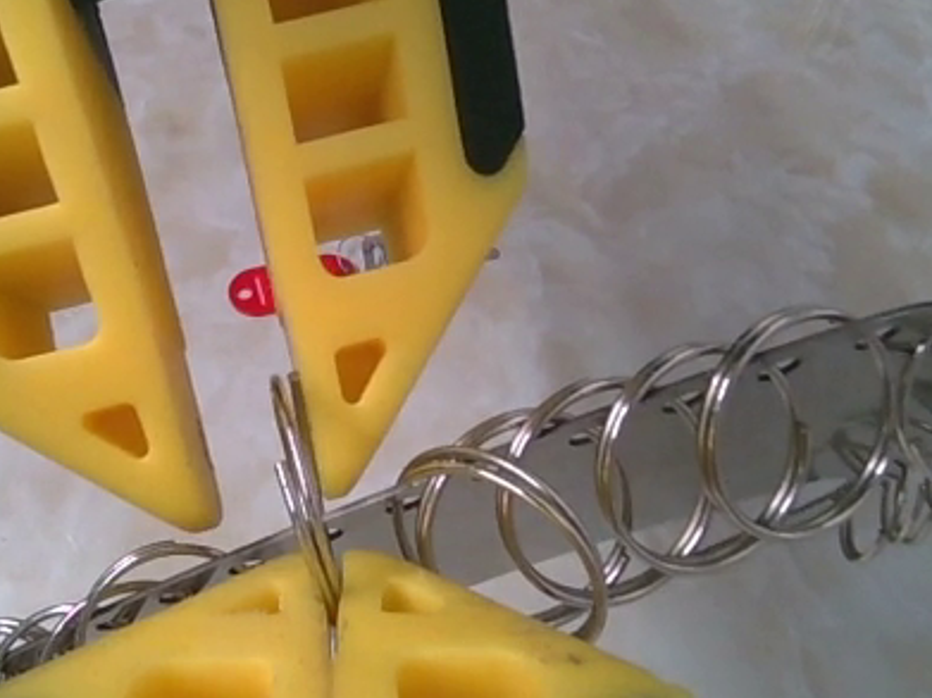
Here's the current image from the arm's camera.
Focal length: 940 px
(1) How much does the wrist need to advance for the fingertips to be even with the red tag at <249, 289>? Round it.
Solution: 0.25 m.
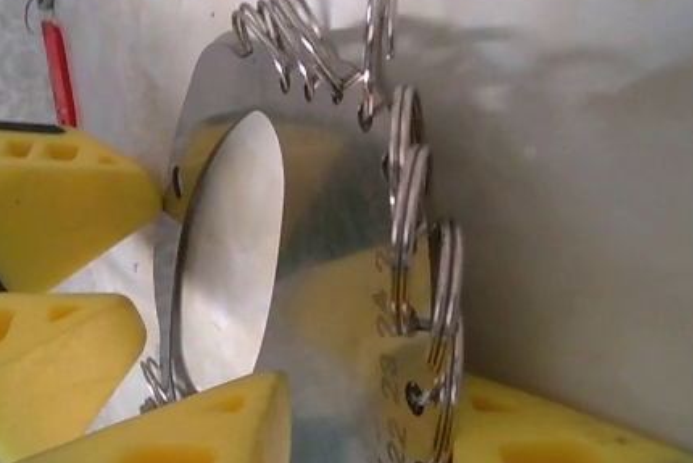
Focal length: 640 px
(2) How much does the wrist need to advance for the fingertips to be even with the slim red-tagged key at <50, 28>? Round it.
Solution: 0.19 m.
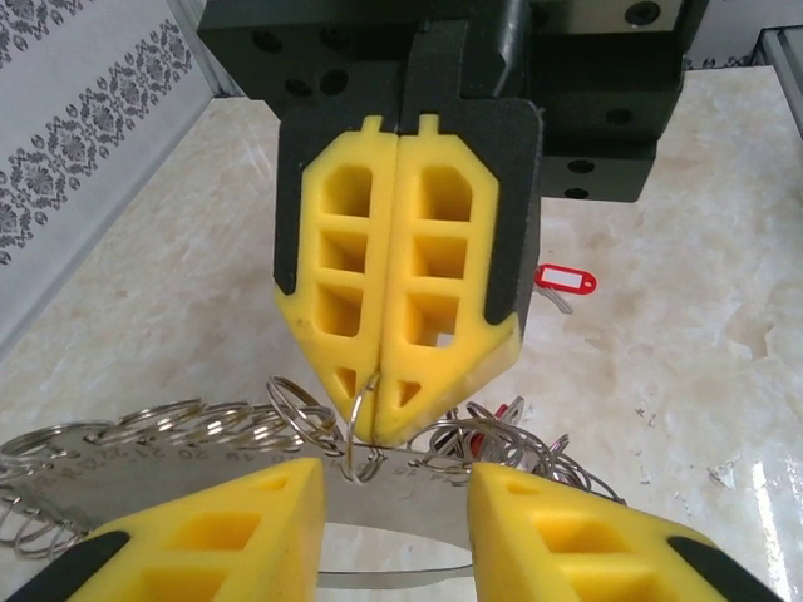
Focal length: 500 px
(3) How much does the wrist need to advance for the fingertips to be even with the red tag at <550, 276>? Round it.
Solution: 0.30 m.
